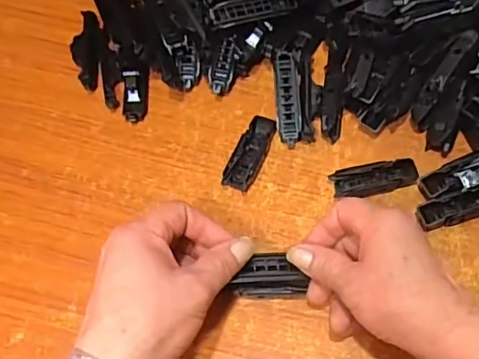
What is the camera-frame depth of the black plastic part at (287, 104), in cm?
44.1
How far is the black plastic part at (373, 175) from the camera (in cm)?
42.1
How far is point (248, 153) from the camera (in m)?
0.422
